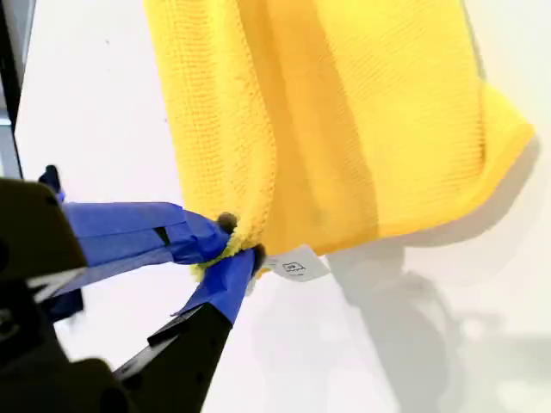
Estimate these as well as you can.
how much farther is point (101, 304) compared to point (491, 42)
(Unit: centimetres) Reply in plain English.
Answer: The depth of point (101, 304) exceeds that of point (491, 42) by 27 centimetres.
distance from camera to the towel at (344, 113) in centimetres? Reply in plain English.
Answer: The camera is separated from the towel at (344, 113) by 18 centimetres.
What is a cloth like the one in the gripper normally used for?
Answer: It is normally used for wiping or drying things.
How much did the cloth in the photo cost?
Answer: I can't tell the cloth's price from the photo.
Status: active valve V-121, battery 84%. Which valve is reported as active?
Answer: The active valve is V-121.
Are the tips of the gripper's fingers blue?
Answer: Yes, the gripper's fingers are covered in blue near their tips.
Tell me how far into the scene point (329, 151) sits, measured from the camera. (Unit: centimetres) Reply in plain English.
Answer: Along the camera's viewing axis, point (329, 151) is 19 centimetres out.
